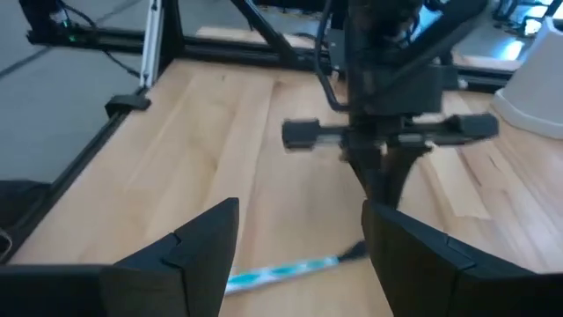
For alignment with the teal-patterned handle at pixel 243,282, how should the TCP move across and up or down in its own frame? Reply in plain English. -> The move is 1.6 inches left and 4.9 inches down.
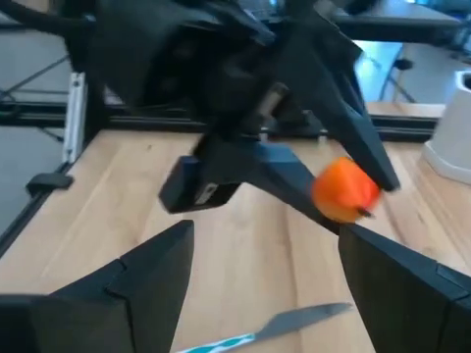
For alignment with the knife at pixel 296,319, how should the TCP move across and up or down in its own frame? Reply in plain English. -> The move is 1.7 inches right and 7.3 inches down.
